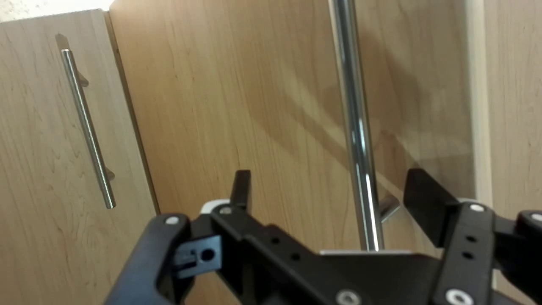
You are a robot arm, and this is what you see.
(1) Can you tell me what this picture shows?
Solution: A black robotic gripper with open fingers is in front of light wood-grain cabinet fronts fitted with shiny metal bar handles.
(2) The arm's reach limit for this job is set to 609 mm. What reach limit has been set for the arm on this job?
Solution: The arm's reach limit is set to 609 mm.
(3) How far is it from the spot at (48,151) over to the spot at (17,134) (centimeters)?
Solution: 4.2
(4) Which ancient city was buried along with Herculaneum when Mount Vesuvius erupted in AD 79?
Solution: Pompeii was buried along with Herculaneum in that eruption.
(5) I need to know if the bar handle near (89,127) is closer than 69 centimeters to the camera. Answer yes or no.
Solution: yes
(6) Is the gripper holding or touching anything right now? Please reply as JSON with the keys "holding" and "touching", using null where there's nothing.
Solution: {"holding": null, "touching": null}
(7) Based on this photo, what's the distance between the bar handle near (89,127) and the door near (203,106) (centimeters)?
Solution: 14.3
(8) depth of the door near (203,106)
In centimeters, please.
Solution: 43.3
